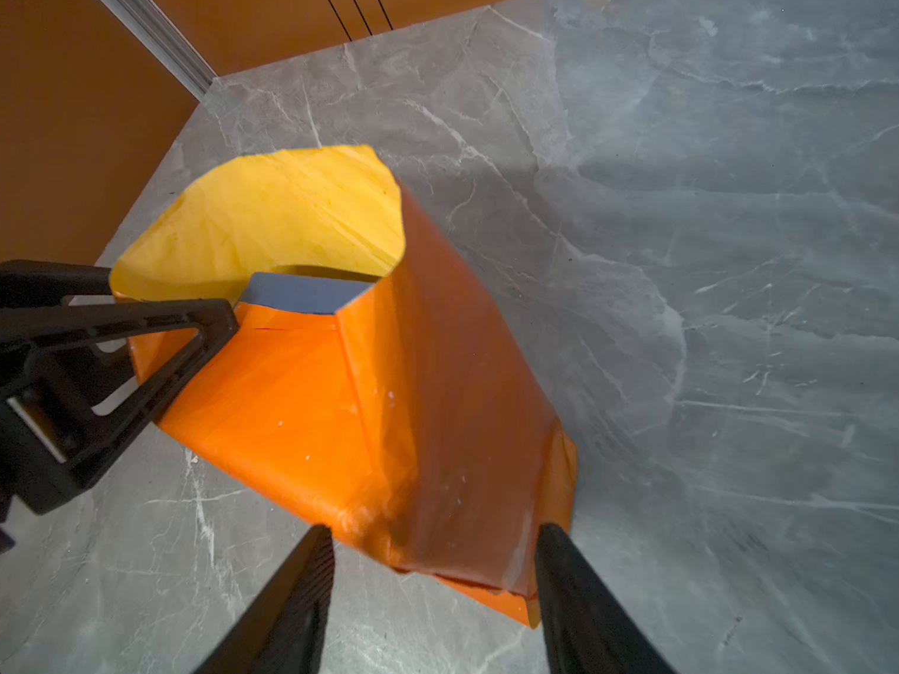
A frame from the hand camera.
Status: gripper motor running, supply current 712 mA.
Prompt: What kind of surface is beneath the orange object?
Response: A grey marble-look surface

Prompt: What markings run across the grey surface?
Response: It has pale, marble-like veins running across it.

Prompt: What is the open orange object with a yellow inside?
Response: A paper bag

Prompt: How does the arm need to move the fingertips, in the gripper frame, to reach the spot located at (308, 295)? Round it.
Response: 5cm left, 2cm up and 9cm forward.

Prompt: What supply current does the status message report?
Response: 712 mA

